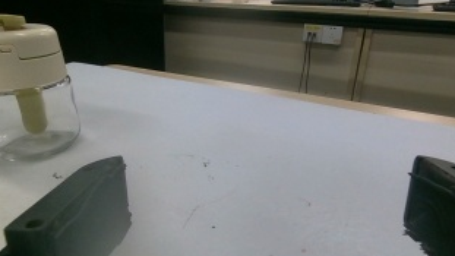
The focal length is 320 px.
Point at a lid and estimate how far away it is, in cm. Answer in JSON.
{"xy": [8, 50], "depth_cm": 25.4}
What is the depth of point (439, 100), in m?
1.336
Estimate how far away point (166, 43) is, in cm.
174.5
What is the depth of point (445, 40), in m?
1.245
